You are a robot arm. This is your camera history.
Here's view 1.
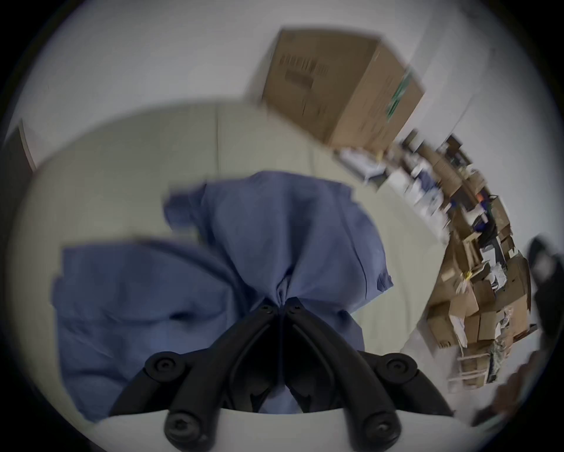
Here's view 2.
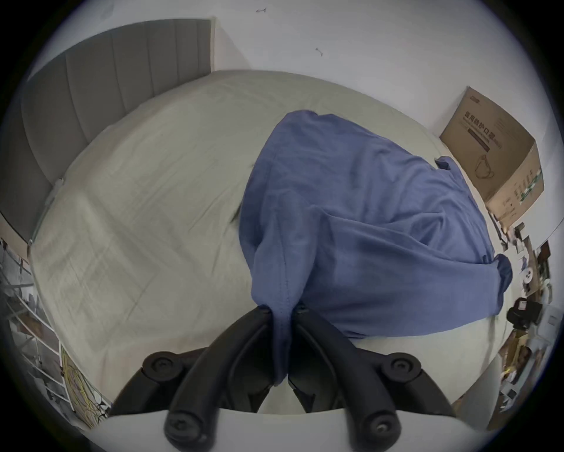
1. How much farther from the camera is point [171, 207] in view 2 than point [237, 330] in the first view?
7 centimeters
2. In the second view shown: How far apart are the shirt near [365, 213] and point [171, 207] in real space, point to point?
20 centimeters
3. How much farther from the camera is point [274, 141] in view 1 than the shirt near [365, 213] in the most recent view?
31 centimeters
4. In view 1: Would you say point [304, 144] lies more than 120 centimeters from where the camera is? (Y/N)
N
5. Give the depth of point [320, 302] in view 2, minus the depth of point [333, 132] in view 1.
-41 centimeters
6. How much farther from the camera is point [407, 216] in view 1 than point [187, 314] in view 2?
35 centimeters
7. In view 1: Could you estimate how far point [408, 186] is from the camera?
46 centimeters
